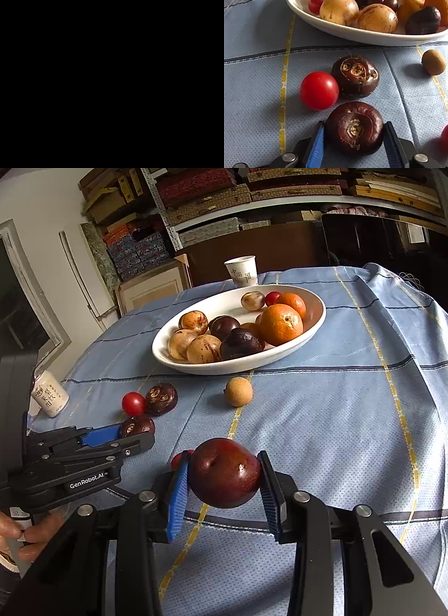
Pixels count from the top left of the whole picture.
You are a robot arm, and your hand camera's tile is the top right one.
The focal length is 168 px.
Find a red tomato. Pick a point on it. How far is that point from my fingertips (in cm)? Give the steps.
Where the fingertips would meet: at (354, 128), depth ≈ 13.1 cm
Red tomato: at (318, 90), depth ≈ 11.8 cm
Ahead = object depth − fingertip depth = 11.8 − 13.1 = -1.3 cm
Right of the fingertips ≈ -2.5 cm
Down from the fingertips ≈ -3.1 cm
Straight-line distance = √(ahead² + right² + down²) = √((-1.3)² + (-2.5)² + (-3.1)²) = 4.2 cm
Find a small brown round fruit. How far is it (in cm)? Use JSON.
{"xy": [433, 62], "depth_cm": 16.0}
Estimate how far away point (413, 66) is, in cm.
18.0
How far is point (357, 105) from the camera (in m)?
0.12
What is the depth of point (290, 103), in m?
0.14
